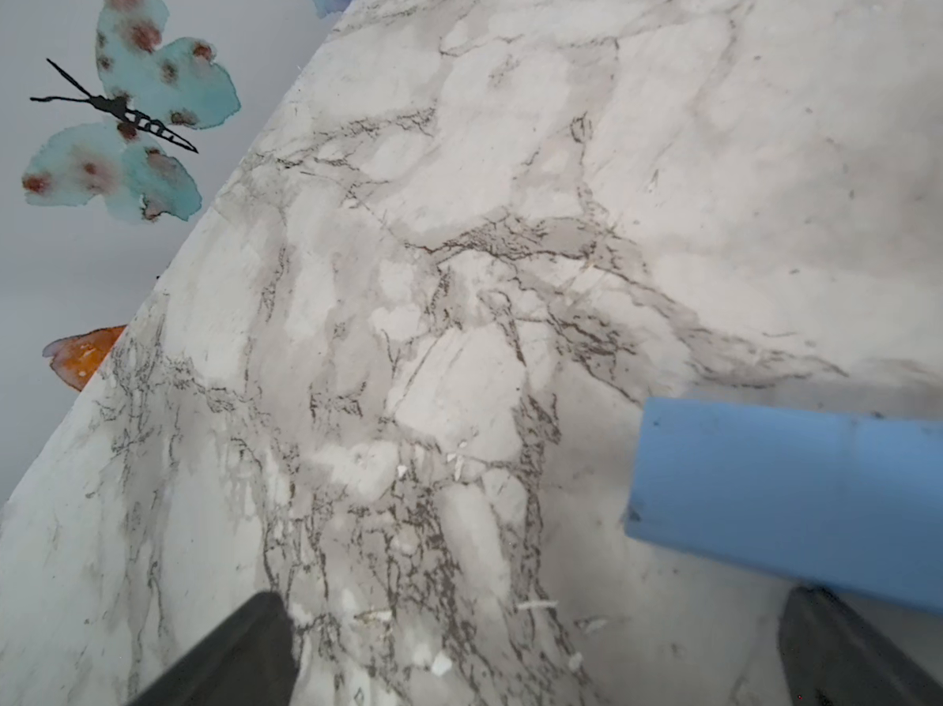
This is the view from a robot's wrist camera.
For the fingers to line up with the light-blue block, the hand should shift 5.5 centimetres right.
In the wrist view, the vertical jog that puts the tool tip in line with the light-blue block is 2.3 centimetres up.
